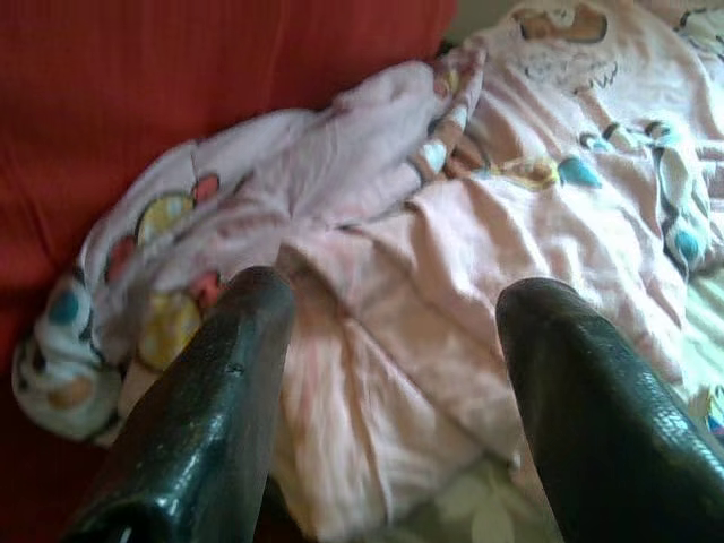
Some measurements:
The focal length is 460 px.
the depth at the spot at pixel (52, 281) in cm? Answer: 38.7 centimetres
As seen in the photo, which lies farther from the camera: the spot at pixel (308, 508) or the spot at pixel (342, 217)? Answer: the spot at pixel (342, 217)
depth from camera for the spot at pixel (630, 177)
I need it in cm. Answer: 47.1 centimetres
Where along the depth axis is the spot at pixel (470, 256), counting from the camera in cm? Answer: 37.6 centimetres
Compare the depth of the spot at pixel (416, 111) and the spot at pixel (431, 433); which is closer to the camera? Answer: the spot at pixel (431, 433)
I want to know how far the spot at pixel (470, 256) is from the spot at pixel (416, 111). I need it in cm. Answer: 24.6 centimetres
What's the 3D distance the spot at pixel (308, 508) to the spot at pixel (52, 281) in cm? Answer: 28.7 centimetres
